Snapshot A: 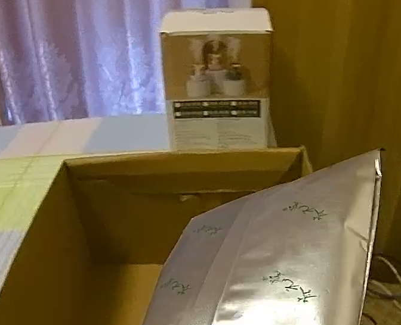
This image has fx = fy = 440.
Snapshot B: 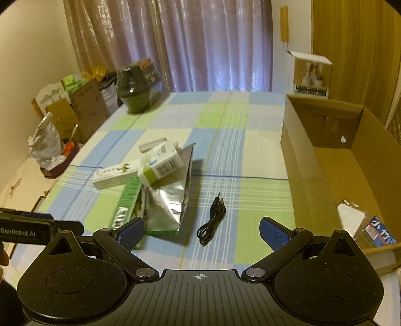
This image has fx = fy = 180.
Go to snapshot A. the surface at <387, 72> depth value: 26.9 inches
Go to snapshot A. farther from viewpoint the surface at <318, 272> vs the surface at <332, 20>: the surface at <332, 20>
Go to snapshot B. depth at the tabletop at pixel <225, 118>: 20.8 inches
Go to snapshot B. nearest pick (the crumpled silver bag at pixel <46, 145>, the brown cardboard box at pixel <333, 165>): the brown cardboard box
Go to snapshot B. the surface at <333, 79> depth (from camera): 20.8 inches
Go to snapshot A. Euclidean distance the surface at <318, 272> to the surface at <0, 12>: 63.2 inches
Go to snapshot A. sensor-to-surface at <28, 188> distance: 22.9 inches
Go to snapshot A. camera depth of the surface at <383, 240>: 34.4 inches
